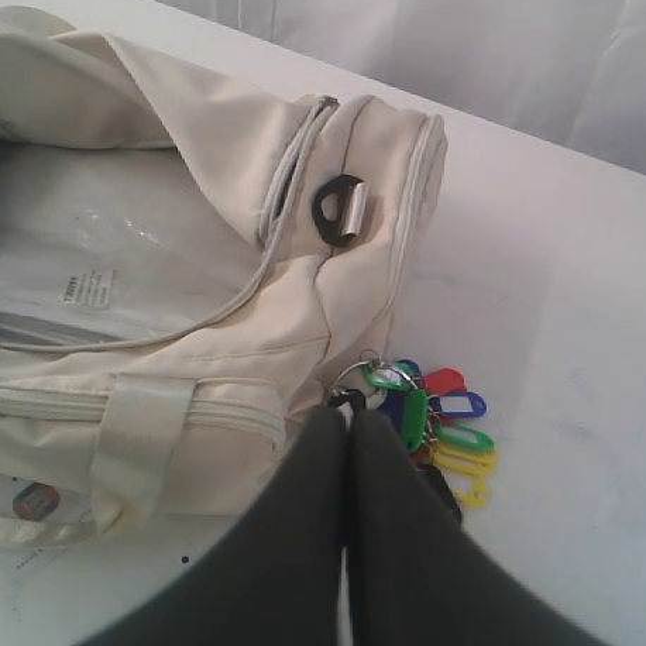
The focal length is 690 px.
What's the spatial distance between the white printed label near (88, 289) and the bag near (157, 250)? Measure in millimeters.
59 millimeters.
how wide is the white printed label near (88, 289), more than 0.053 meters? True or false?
False.
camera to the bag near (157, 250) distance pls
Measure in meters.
0.505 meters.
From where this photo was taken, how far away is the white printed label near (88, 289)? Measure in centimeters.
46.6 centimeters.
